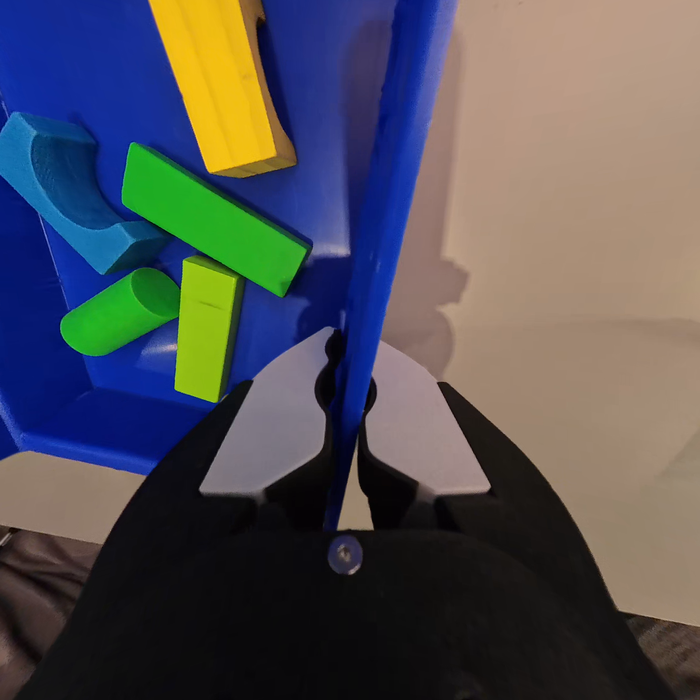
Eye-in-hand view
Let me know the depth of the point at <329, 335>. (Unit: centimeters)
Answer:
~11.9 cm
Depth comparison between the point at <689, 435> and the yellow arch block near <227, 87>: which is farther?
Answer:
the point at <689, 435>
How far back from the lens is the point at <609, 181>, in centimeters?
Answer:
~13.3 cm
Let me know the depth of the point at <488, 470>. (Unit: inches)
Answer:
~2.7 in
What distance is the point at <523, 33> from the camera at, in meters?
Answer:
~0.115 m
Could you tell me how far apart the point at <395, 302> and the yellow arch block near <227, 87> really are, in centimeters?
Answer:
~11.6 cm
